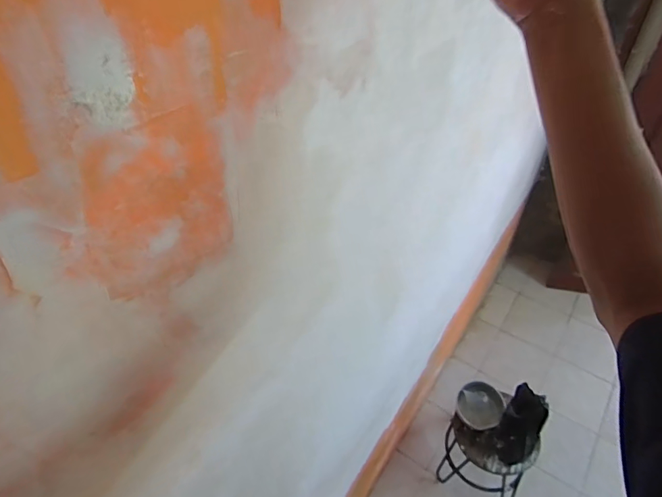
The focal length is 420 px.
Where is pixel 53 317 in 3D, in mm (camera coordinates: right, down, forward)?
(-185, 46, 282)

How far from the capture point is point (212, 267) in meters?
0.397

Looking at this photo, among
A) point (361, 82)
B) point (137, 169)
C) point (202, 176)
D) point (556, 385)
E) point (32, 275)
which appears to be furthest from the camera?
point (556, 385)

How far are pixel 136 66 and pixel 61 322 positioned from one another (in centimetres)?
17.7

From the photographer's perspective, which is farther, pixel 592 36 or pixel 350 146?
pixel 350 146

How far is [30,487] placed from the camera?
1.085ft

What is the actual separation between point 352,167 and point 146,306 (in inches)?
11.66

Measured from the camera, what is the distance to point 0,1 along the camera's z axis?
0.195 m

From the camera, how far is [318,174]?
48.0cm

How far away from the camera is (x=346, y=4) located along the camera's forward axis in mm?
395

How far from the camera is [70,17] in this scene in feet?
0.721

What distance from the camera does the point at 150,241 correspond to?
0.324m

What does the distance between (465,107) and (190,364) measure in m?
0.633

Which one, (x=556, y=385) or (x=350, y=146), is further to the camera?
(x=556, y=385)

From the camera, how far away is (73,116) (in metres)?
0.240

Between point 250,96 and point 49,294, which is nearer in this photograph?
point 49,294

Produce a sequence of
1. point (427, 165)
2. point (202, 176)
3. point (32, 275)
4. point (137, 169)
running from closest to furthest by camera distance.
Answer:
point (32, 275), point (137, 169), point (202, 176), point (427, 165)

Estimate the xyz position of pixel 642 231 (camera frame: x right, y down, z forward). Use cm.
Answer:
(24.5, -1.3, 33.3)

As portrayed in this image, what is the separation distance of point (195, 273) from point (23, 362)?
14.0 cm

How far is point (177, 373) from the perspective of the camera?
16.40 inches

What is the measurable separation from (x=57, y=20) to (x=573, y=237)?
39.3cm

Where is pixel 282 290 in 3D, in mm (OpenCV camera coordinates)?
(-61, 51, 524)

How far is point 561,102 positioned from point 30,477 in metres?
0.501
